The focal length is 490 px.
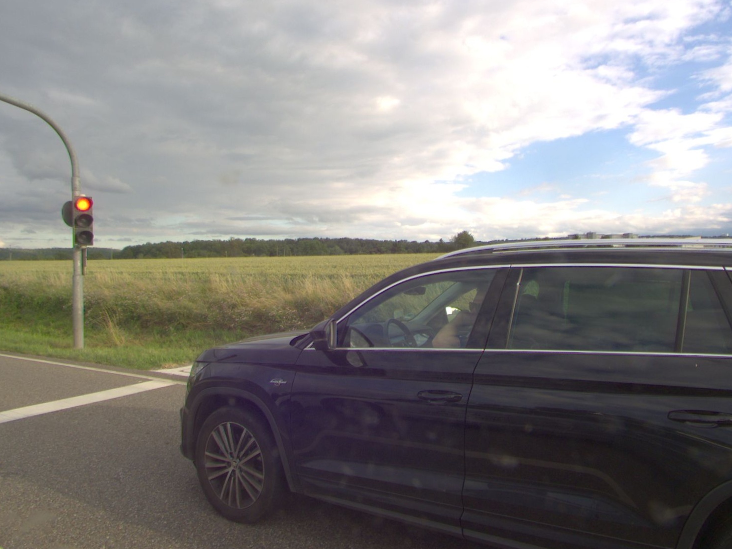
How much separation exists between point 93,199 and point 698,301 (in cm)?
1207

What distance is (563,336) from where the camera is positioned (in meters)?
2.22

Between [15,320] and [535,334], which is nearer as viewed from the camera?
[535,334]

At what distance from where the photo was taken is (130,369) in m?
8.25

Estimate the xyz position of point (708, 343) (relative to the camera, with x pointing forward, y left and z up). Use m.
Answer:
(2.03, -1.39, -0.27)

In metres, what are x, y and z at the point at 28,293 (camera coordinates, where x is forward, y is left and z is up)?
(19.11, 13.63, -0.74)

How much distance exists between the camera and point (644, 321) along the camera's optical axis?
218 cm

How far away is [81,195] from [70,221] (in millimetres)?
675

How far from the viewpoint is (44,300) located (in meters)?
18.4

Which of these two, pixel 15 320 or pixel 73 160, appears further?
pixel 15 320

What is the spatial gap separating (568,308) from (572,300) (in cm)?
5

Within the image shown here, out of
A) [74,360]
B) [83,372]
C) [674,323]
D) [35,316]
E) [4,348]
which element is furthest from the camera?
[35,316]

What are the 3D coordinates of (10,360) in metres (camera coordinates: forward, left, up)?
(9.04, 6.81, -1.58)

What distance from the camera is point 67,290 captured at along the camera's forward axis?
17.6 meters

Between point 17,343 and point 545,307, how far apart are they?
12451 millimetres

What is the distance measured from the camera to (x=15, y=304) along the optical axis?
63.0ft

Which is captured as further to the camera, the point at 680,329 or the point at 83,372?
the point at 83,372

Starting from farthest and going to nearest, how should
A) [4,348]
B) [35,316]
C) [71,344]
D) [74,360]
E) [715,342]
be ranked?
[35,316], [71,344], [4,348], [74,360], [715,342]

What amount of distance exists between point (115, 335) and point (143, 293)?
353 cm

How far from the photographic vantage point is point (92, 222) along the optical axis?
11234mm

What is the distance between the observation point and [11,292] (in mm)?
20287

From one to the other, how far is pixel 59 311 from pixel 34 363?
9.96 meters

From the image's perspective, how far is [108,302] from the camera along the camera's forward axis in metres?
15.9
